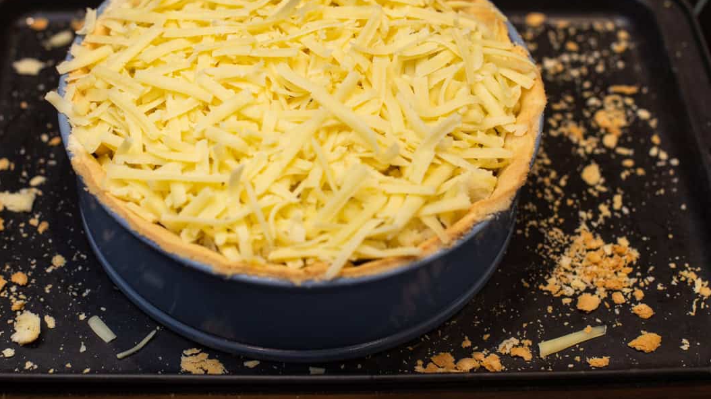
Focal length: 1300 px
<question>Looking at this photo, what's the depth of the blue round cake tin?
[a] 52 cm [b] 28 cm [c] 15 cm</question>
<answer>a</answer>
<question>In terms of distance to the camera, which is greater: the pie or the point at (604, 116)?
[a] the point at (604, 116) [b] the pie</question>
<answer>a</answer>
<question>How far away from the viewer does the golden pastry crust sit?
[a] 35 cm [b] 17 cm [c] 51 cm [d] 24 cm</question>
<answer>c</answer>
